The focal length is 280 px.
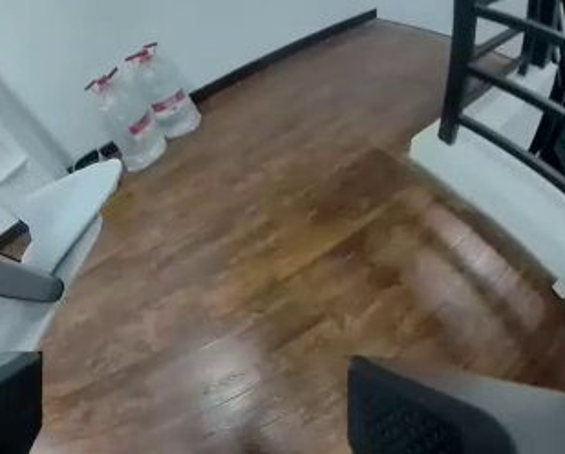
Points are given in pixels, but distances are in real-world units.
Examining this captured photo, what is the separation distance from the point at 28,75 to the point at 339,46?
213.2 centimetres

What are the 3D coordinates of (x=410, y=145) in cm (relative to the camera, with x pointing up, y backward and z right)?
(34.1, -118.4, 56.0)

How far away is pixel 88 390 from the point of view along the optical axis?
2.299 ft

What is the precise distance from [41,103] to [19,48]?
0.353 m

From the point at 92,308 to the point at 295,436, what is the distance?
876mm

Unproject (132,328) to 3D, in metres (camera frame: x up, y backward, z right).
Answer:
(-0.368, -0.838, -0.512)

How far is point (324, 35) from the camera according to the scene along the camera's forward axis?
2.038 m

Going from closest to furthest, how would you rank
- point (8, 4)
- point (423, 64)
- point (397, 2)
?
point (8, 4) → point (423, 64) → point (397, 2)

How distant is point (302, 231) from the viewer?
3.292 ft

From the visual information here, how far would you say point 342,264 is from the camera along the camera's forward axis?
90.7 centimetres

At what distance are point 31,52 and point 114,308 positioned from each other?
149.5 centimetres

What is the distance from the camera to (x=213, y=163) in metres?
1.325

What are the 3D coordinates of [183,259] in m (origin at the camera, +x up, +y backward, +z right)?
(-0.125, -1.000, -0.372)

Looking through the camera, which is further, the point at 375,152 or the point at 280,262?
the point at 375,152

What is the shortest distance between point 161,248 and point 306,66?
1.579 m

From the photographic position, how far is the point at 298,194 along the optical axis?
3.650 ft

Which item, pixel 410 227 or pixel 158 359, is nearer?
pixel 158 359

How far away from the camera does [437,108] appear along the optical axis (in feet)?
4.321

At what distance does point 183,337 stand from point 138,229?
1.930 feet

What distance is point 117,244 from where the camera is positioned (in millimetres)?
1094

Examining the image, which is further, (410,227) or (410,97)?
(410,97)

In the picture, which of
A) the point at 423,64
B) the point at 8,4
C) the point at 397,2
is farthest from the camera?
the point at 397,2

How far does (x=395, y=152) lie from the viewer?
1173mm
